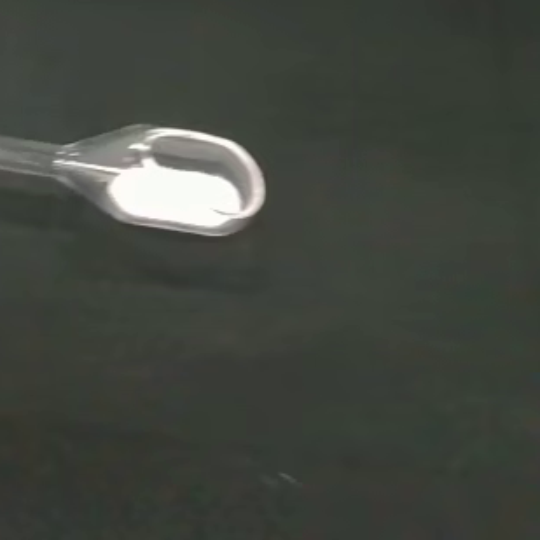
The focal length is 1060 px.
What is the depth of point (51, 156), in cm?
38.6
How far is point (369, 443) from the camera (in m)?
0.35
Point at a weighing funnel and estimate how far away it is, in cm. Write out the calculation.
Location: (138, 179)
Edge pixels: (105, 213), (117, 130)
Span in pixels = sqrt((117 - 105)^2 + (213 - 130)^2) = 84 px
Physical span: about 3.1 cm
Depth = focal length * physical span / span in pixels = 1060 * 3.1 / 84 = 39.1 cm
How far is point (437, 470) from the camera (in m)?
0.34
